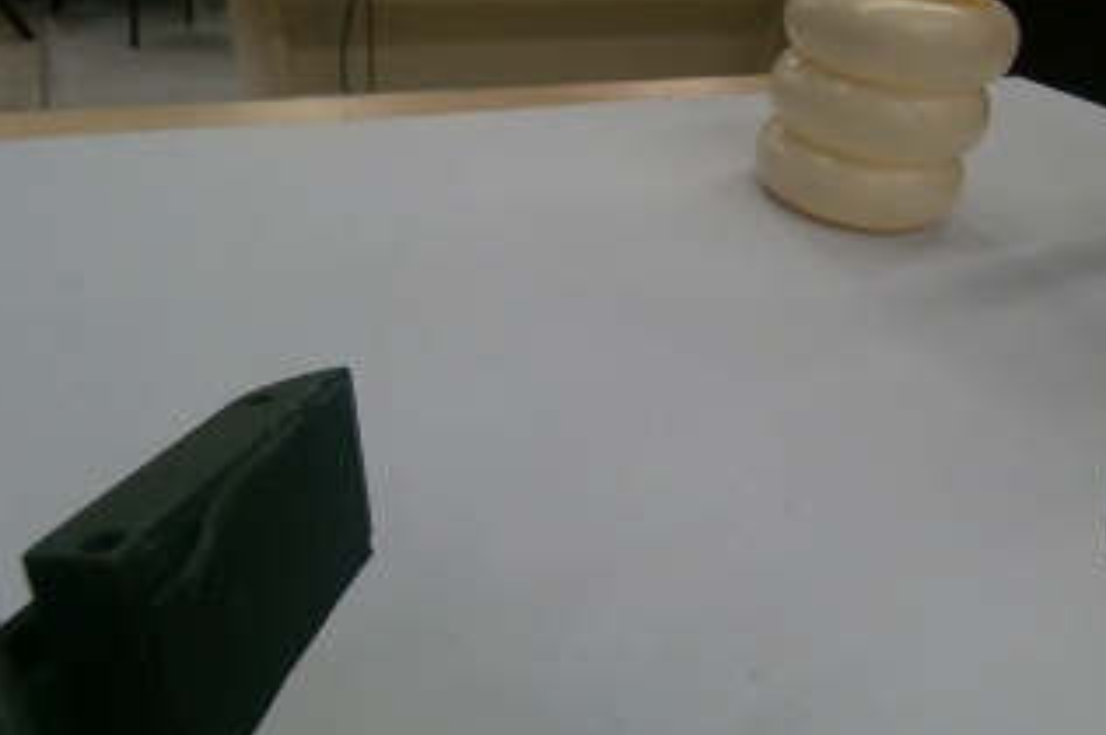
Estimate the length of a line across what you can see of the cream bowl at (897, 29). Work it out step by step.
Real span ≈ 9.9 cm
Edge pixels: (785, 4), (1014, 56)
Span in the image = sqrt((1014 - 785)^2 + (56 - 4)^2) = 235 px
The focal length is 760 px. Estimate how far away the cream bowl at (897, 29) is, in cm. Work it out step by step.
Distance from the camera = focal length * real span / span in the image = 760 * 9.9 / 235 = 32.0 cm
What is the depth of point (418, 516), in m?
0.185
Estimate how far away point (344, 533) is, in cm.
8.6
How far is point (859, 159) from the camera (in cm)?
33.6
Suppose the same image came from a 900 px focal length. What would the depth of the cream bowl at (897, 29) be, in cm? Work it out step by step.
Distance from the camera = focal length * real span / span in the image = 900 * 9.9 / 235 = 37.9 cm
